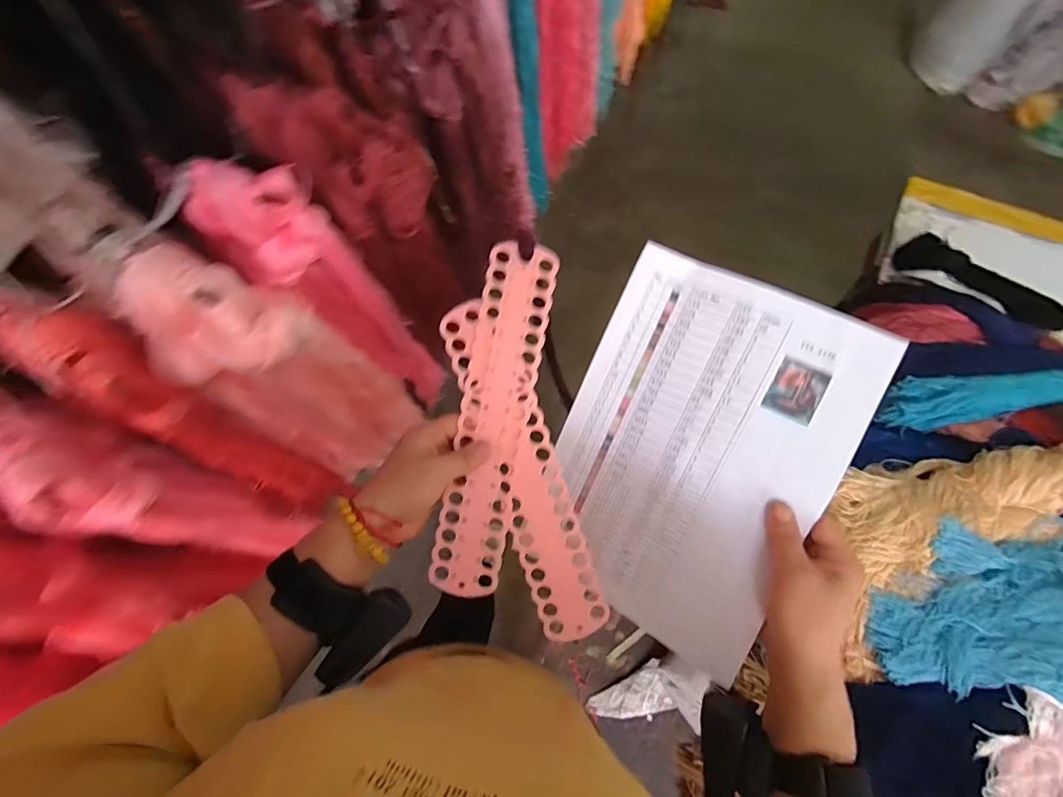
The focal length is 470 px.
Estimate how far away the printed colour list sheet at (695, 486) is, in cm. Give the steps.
Endpoints: (780, 289), (619, 613)
Physical size: about 29.8 cm
Apparent size = sqrt((780 - 619)^2 + (613 - 289)^2) = 362 px
Distance = focal length * physical size / apparent size = 470 * 29.8 / 362 = 38.7 cm
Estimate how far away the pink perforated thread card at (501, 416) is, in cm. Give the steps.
Endpoints: (510, 242), (457, 597)
Physical size: about 29.7 cm
Apparent size = sqrt((510 - 457)^2 + (597 - 242)^2) = 359 px
Distance = focal length * physical size / apparent size = 470 * 29.7 / 359 = 38.9 cm
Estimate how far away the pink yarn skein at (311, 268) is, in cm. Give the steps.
Endpoints: (178, 179), (443, 371)
Physical size: about 40.6 cm
Apparent size = sqrt((443 - 178)^2 + (371 - 179)^2) = 327 px
Distance = focal length * physical size / apparent size = 470 * 40.6 / 327 = 58.4 cm
